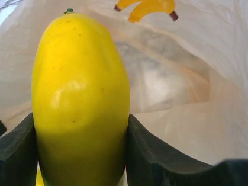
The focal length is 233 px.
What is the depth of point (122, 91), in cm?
11.7
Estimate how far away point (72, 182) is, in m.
0.116
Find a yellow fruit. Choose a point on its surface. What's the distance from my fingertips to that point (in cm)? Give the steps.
Where the fingertips would meet: pixel (84, 118), depth ≈ 14.9 cm
Yellow fruit: pixel (80, 116), depth ≈ 10.3 cm
Ahead = object depth - fingertip depth = 10.3 - 14.9 = -4.6 cm
Right of the fingertips ≈ 0.0 cm
Down from the fingertips ≈ -0.7 cm
Straight-line distance = sqrt(ahead^2 + right^2 + down^2) = sqrt((-4.6)^2 + 0.0^2 + (-0.7)^2) = 4.7 cm
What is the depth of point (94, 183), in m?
0.116
